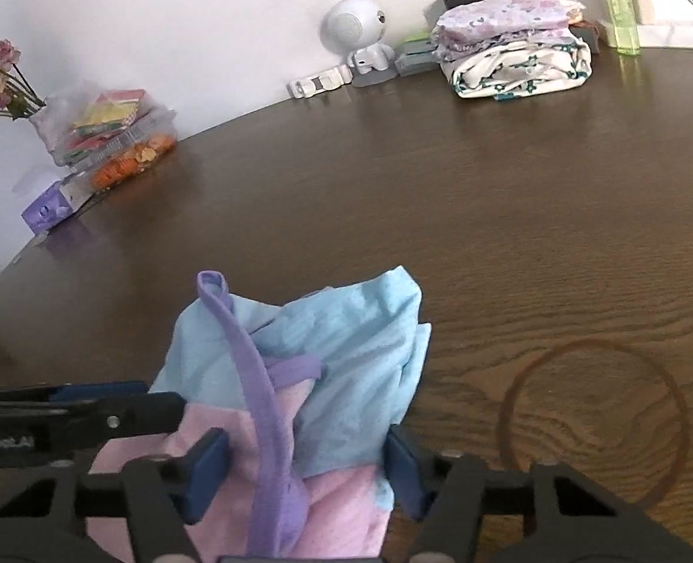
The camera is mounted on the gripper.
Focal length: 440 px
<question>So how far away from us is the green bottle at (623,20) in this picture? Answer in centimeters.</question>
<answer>approximately 39.2 cm</answer>
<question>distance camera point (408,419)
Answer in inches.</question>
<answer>approximately 6.9 in</answer>
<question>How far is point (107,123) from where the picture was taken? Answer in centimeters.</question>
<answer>approximately 70.8 cm</answer>
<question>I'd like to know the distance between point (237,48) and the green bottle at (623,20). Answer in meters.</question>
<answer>approximately 0.607 m</answer>
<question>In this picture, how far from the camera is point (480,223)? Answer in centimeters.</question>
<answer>approximately 26.0 cm</answer>
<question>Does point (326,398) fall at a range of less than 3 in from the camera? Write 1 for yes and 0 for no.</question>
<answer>0</answer>
